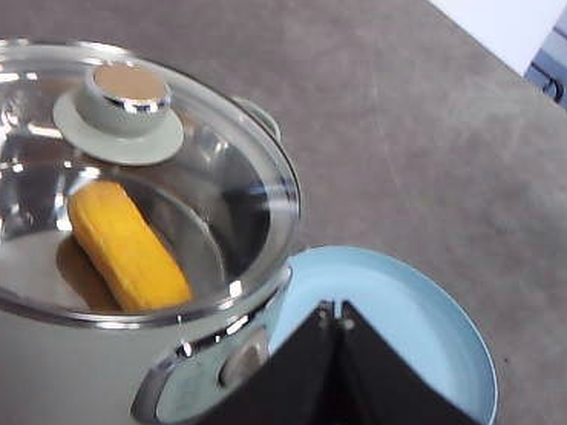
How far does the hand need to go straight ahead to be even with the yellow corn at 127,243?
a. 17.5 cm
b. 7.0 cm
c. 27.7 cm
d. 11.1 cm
c. 27.7 cm
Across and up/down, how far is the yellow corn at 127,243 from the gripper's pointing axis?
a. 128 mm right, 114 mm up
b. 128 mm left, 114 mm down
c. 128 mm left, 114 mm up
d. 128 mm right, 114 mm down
b. 128 mm left, 114 mm down
